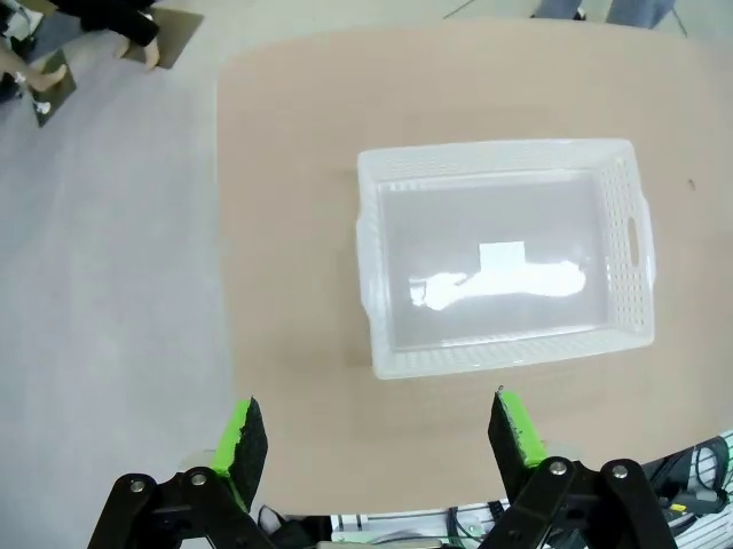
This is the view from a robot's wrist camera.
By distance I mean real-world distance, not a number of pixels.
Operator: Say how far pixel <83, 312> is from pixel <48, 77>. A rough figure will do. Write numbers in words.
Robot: one hundred eighteen centimetres
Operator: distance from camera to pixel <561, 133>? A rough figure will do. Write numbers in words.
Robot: forty-three centimetres
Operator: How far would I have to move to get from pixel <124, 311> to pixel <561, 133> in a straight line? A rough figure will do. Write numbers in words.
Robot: one hundred forty-nine centimetres
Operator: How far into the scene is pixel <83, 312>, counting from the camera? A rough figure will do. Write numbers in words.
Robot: one hundred thirty-eight centimetres
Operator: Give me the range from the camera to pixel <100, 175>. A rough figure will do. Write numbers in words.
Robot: one hundred thirty-eight centimetres
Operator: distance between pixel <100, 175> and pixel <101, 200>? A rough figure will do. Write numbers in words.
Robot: eleven centimetres
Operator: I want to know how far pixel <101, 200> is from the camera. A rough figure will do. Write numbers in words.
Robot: one hundred thirty-eight centimetres
